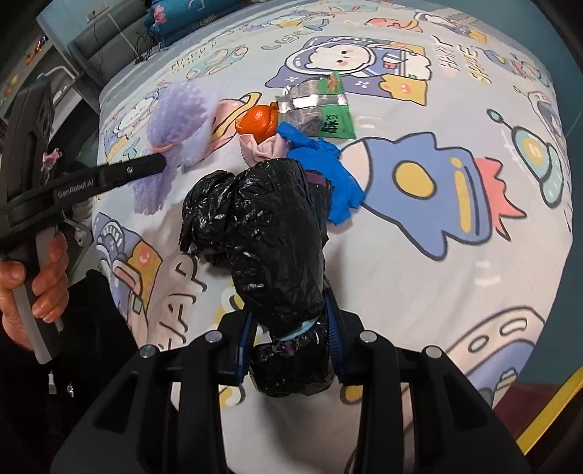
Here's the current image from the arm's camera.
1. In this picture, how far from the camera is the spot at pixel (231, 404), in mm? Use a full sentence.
In camera coordinates, the spot at pixel (231, 404) has a depth of 143mm.
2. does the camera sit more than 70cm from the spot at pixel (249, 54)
No.
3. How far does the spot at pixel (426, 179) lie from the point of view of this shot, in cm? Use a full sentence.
The camera sees the spot at pixel (426, 179) at a depth of 18.1cm.
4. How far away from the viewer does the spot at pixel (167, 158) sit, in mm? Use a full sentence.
The spot at pixel (167, 158) appears at a camera distance of 169mm.
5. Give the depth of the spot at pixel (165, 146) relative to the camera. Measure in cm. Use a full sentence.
From the viewpoint of this photo, the spot at pixel (165, 146) is 15.8cm away.
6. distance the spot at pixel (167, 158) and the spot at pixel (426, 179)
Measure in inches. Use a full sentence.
The vector from the spot at pixel (167, 158) to the spot at pixel (426, 179) has a length of 9.4in.
